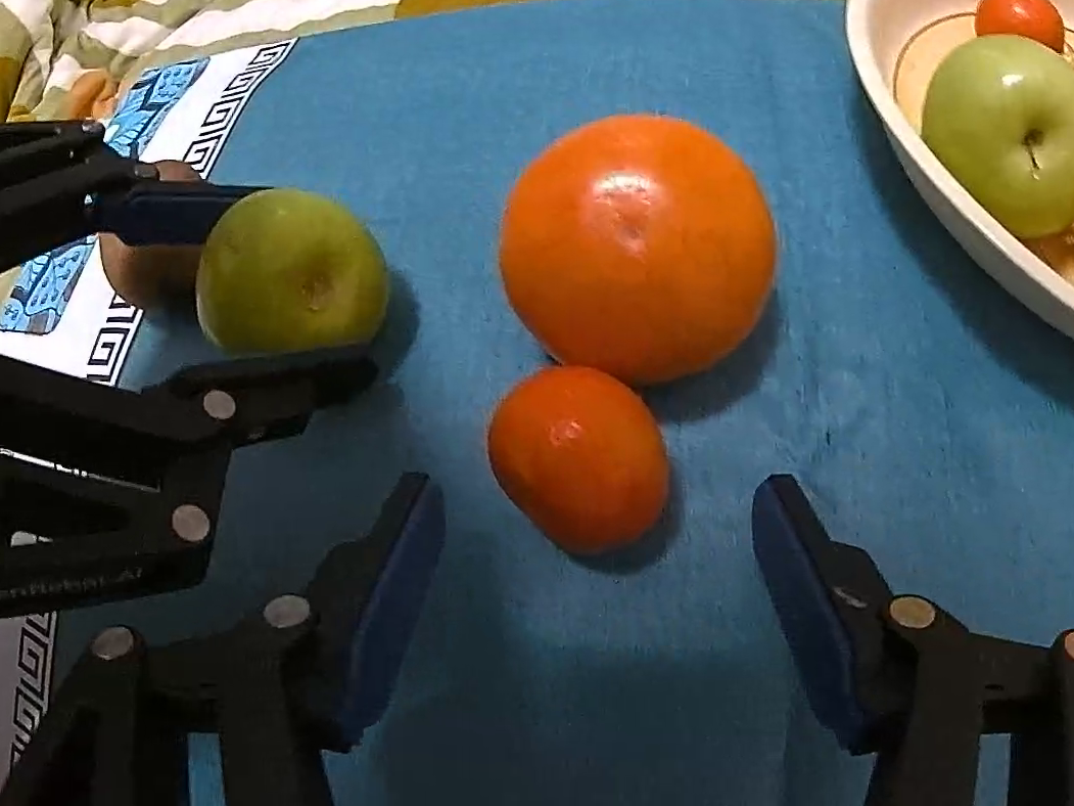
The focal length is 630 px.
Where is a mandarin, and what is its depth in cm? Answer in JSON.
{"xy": [635, 256], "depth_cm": 11.8}
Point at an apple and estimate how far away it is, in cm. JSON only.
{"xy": [1010, 118], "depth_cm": 11.7}
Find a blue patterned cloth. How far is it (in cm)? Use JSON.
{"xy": [601, 768], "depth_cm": 11.1}
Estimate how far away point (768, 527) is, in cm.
10.4
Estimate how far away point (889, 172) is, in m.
0.174
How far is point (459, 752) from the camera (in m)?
0.115
